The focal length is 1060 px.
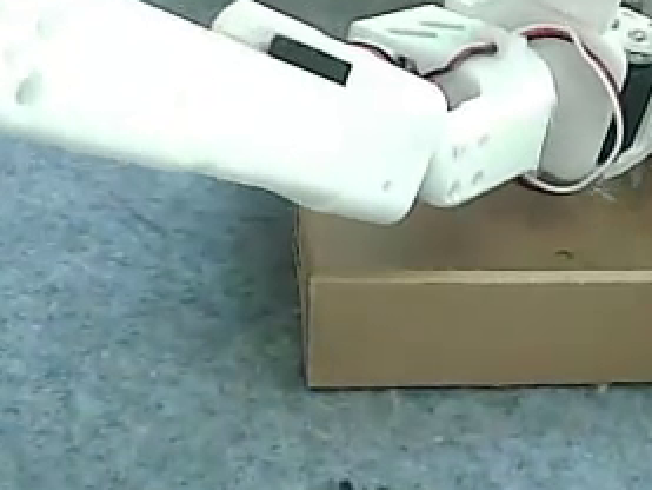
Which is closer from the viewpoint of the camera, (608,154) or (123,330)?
(608,154)

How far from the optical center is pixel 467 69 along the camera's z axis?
28.2 cm

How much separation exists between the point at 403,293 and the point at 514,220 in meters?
0.115

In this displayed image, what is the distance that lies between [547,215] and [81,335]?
17.0 cm

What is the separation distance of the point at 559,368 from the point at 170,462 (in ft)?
0.369

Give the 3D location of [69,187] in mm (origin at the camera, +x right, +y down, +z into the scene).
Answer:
(-91, -20, 395)

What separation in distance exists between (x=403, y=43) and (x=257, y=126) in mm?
66

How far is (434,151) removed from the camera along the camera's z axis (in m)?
0.266

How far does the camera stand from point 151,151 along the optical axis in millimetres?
224

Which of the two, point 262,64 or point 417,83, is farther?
point 417,83

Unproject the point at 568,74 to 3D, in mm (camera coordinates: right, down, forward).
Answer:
(67, -47, 291)

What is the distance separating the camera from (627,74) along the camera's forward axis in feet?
0.972

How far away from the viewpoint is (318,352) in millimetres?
294

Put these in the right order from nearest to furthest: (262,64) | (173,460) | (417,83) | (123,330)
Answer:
1. (262,64)
2. (417,83)
3. (173,460)
4. (123,330)

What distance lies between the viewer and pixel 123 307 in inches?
13.29

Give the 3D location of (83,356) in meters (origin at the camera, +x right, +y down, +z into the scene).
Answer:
(-0.070, 0.033, 0.317)

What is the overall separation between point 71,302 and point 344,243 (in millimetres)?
91

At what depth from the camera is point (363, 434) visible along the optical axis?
292 millimetres

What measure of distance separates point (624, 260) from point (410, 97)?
0.141m

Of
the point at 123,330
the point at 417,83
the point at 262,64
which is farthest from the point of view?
the point at 123,330

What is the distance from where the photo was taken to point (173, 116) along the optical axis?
22.2 cm

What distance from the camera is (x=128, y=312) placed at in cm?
33.5

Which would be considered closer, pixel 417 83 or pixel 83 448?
pixel 417 83
